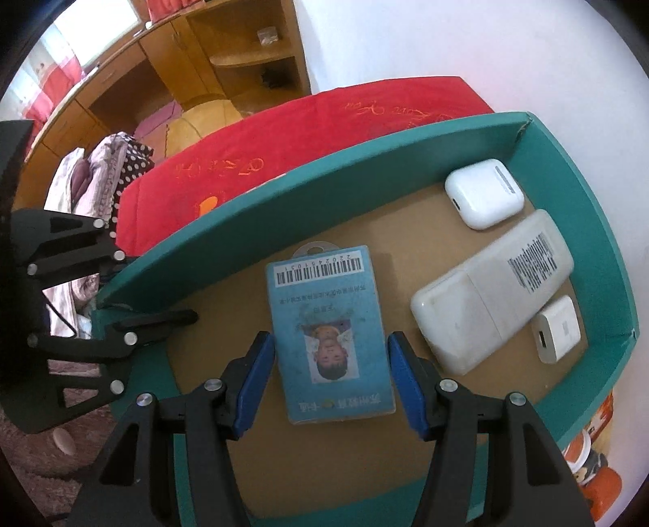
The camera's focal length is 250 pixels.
Pick the nearer of the spot at (154, 296) and the spot at (223, 129). the spot at (154, 296)
Work out how far the spot at (407, 362) is from the spot at (223, 129). 22.9 cm
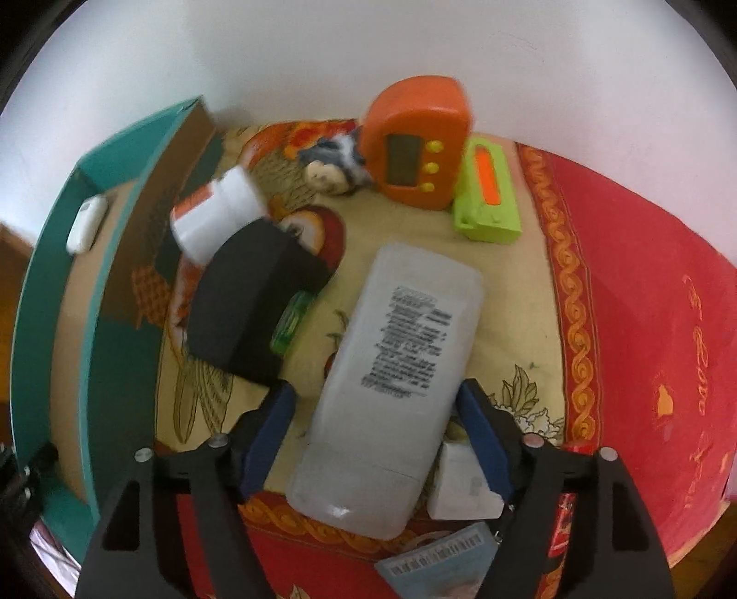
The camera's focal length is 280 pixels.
Work out how far the spot at (170, 442) is from the spot at (150, 202). 13.0 cm
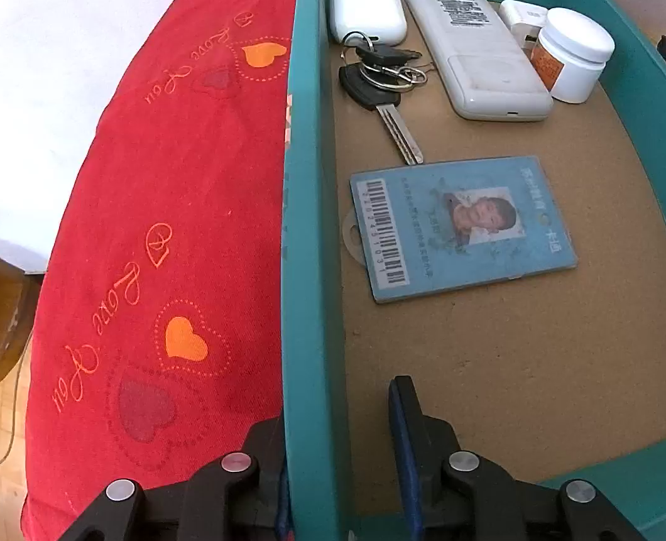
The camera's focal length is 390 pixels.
Work out how far the spot at (217, 298) is from the spot at (509, 199). 12.0 cm
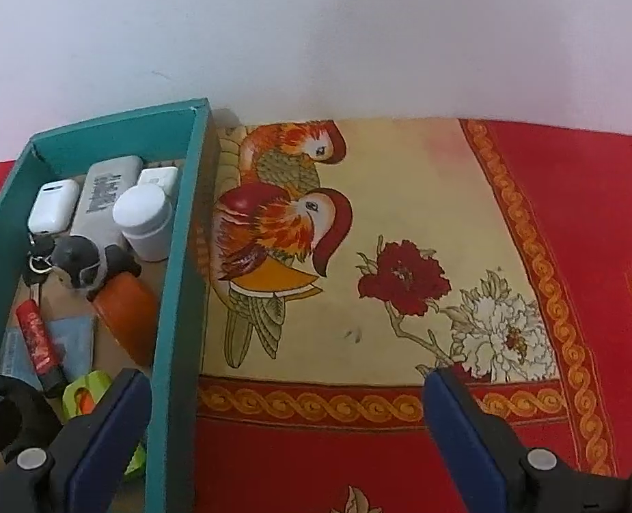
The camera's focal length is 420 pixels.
Work out how far the spot at (26, 320) is from the spot at (177, 387). 14.0 cm
